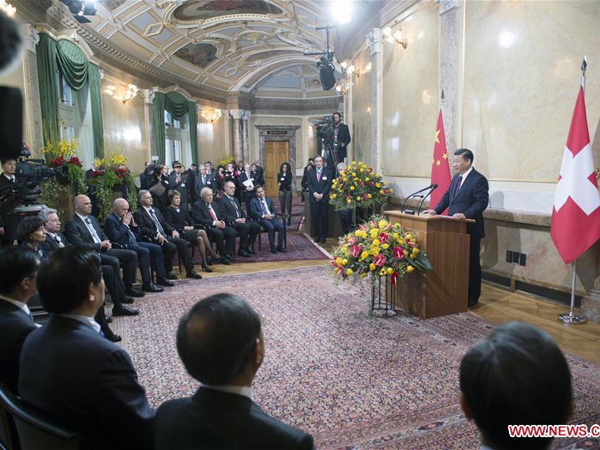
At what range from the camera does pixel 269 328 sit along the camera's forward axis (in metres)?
3.94

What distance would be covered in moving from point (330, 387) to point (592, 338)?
7.14 feet

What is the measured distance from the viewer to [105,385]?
1.30m

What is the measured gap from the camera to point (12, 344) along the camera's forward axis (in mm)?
1683

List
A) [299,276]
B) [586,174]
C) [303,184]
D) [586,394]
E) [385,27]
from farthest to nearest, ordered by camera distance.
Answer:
[303,184] > [385,27] > [299,276] > [586,174] > [586,394]

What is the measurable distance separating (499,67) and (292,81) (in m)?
14.5

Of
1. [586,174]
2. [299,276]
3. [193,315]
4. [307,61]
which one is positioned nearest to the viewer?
[193,315]

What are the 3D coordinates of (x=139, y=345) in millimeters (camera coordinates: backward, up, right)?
(-3592, -939, -1247)

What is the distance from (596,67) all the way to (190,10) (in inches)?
362

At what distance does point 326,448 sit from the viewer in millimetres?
2230

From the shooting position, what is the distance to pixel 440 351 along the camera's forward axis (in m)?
3.37

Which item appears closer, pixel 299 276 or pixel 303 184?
pixel 299 276

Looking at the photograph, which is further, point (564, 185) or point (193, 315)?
point (564, 185)

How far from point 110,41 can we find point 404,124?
690cm

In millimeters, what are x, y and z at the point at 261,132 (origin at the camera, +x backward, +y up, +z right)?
(-18780, 3743, -1568)

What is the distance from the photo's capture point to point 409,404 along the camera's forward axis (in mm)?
2633

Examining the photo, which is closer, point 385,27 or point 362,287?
point 362,287

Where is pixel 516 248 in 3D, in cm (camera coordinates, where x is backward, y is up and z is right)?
(-491, -25, 226)

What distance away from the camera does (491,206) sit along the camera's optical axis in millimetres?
5196

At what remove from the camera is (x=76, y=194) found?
6945mm

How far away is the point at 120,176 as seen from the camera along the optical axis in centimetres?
815

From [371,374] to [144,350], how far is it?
66.9 inches

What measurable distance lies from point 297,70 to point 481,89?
1383 centimetres
